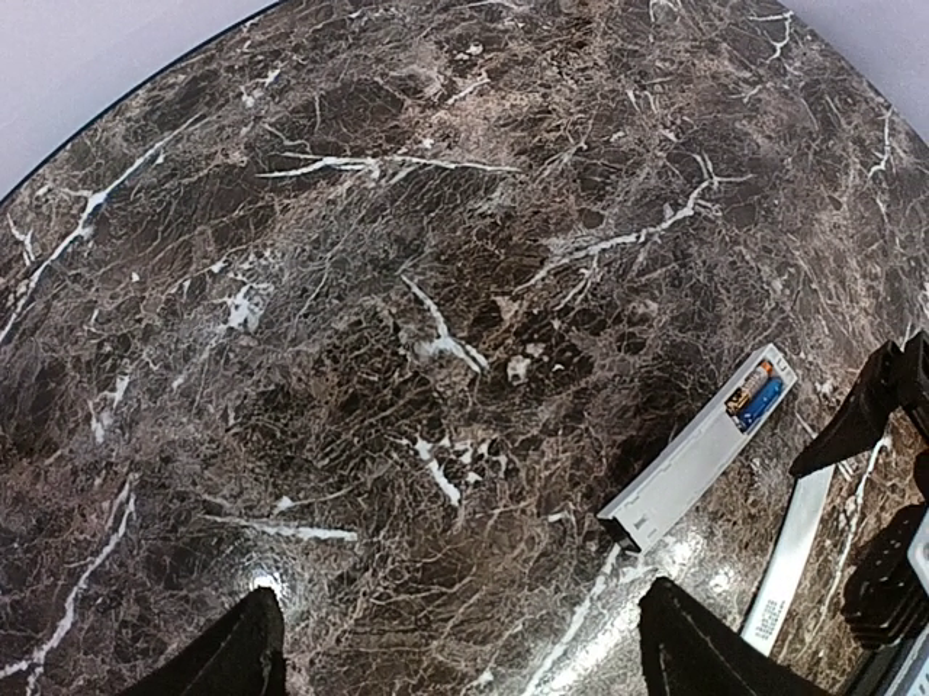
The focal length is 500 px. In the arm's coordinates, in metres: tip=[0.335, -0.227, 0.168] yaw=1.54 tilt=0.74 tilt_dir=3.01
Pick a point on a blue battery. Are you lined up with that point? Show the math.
Blue battery: at (765, 398)
Where the gripper would land if it went straight down: (435, 553)
Gap right in the image ~ 0.190 m
Gap up in the image ~ 0.072 m
Image right, in the arm's axes = (cos(yaw), sin(yaw)) = (cos(1.54), sin(1.54)) = (0.031, 1.000)
Image up, in the arm's axes = (-sin(yaw), cos(yaw)) = (-1.000, 0.031)
Move = gap right * image right + gap up * image up = 0.190 * (0.031, 1.000) + 0.072 * (-1.000, 0.031) = (-0.066, 0.192) m
Target = tip + move = (0.335, -0.227) + (-0.066, 0.192) = (0.269, -0.035) m
Distance to move = sqrt((-0.066)**2 + 0.192**2) = 0.203 m
Lined up (within 0.02 m)? 0.203 >= 0.02, so no
